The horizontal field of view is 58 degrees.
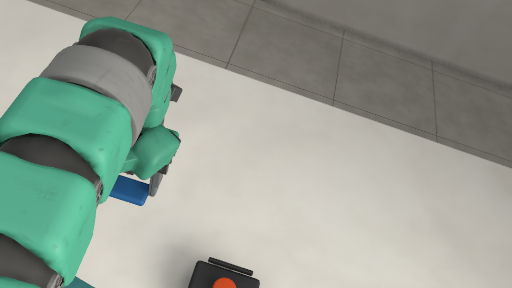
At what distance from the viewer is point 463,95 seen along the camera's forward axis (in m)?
2.846

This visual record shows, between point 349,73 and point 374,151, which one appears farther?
point 349,73

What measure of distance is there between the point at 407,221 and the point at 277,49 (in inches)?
67.37

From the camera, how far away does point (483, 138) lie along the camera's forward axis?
262.2 cm

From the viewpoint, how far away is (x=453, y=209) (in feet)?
3.992

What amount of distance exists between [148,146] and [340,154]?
0.767m

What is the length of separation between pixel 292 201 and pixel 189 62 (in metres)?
0.513

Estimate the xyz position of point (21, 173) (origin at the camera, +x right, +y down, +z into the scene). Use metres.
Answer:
(-0.150, 0.019, 0.298)

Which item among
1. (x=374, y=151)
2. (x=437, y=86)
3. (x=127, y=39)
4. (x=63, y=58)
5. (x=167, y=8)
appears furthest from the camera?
(x=437, y=86)

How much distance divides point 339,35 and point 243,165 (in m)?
2.017

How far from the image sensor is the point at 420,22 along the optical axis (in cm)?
283.8

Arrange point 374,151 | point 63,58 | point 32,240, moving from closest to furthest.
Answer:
point 32,240, point 63,58, point 374,151

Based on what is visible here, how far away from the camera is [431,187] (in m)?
1.248

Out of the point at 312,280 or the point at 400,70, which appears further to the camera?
the point at 400,70

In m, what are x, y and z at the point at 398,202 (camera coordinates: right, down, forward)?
(0.363, 0.149, 1.185)

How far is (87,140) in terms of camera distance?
1.075 ft

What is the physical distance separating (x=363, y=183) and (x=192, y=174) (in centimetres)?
44.1

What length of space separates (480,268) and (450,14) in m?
2.057

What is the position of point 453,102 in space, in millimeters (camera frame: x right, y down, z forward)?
(1178, -248, 2773)

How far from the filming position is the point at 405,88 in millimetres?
2743

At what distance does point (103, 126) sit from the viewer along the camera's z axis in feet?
1.113

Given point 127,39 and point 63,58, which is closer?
point 63,58

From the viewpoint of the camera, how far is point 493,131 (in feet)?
8.817
